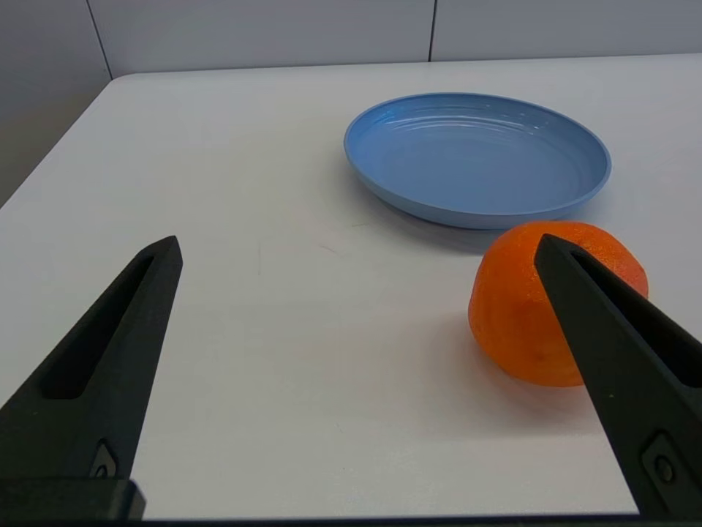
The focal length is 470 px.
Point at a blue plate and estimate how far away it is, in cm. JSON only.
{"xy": [590, 188], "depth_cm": 33.2}
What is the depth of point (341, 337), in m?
0.263
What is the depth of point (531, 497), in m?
0.195
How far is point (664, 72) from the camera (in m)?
0.545
